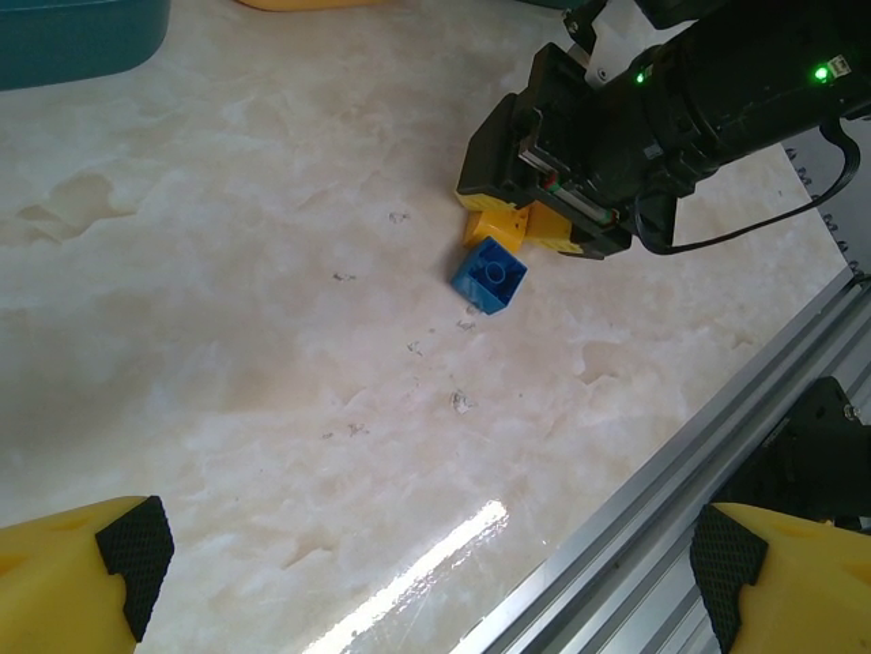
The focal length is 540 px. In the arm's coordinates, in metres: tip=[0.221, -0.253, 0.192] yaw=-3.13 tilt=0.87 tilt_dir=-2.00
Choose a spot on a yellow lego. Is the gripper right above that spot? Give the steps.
Yellow lego: pixel (506, 225)
Going straight down, the gripper lands at: (256, 509)
Gap right in the image ≈ 0.128 m
Gap up in the image ≈ 0.165 m
Image right, in the arm's axes = (cos(yaw), sin(yaw)) = (cos(-3.13), sin(-3.13)) = (-1.000, -0.012)
Image up, in the arm's axes = (-sin(yaw), cos(yaw)) = (0.012, -1.000)
Move = gap right × image right + gap up × image up = 0.128 × (-1.000, -0.012) + 0.165 × (0.012, -1.000) = (-0.126, -0.167) m
New position = tip + move = (0.221, -0.253) + (-0.126, -0.167) = (0.095, -0.420) m
Distance to move = √((-0.126)² + (-0.167)²) = 0.209 m
Lined up (within 0.02 m)? 0.209 ≥ 0.02, so no
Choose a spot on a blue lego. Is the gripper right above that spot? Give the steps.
Blue lego: pixel (487, 278)
Going straight down, the gripper lands at: (256, 509)
Gap right in the image ≈ 0.111 m
Gap up in the image ≈ 0.126 m
Image right, in the arm's axes = (cos(yaw), sin(yaw)) = (cos(-3.13), sin(-3.13)) = (-1.000, -0.012)
Image up, in the arm's axes = (-sin(yaw), cos(yaw)) = (0.012, -1.000)
Move = gap right × image right + gap up × image up = 0.111 × (-1.000, -0.012) + 0.126 × (0.012, -1.000) = (-0.109, -0.127) m
New position = tip + move = (0.221, -0.253) + (-0.109, -0.127) = (0.112, -0.380) m
Distance to move = √((-0.109)² + (-0.127)²) = 0.167 m
Lined up (within 0.02 m)? 0.167 ≥ 0.02, so no
